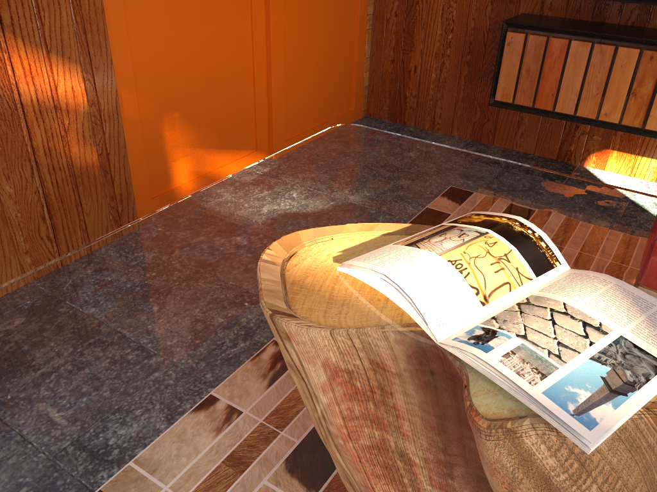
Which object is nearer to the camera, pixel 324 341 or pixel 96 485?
pixel 96 485

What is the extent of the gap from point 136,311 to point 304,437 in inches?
12.3

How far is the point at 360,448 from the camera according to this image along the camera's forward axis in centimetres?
58

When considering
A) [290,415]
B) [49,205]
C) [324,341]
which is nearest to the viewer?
[290,415]

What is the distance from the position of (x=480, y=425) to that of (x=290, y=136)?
2.47 metres

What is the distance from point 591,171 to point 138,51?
2199 millimetres

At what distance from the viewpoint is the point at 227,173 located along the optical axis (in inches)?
104

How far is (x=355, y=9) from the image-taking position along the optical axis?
3.08 meters

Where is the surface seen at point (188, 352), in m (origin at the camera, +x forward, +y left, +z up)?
(0.70, 0.17, -0.13)

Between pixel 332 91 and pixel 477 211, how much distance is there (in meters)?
2.28

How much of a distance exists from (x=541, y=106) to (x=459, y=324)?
2160 millimetres

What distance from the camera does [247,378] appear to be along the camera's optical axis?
0.67 metres

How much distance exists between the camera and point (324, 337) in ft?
2.40

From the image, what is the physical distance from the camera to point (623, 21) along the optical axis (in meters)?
2.57

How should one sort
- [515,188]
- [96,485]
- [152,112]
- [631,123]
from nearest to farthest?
[96,485], [515,188], [152,112], [631,123]

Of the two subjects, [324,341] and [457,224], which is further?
[457,224]

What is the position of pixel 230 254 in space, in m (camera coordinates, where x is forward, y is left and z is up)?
(0.90, 0.16, -0.01)

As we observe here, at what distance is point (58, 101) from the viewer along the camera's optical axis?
1776 mm

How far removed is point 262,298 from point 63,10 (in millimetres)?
1379

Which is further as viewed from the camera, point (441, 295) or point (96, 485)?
point (441, 295)

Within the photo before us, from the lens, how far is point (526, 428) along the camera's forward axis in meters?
0.61

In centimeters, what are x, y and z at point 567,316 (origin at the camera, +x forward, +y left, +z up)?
(75, -31, -9)

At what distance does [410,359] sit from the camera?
703 mm
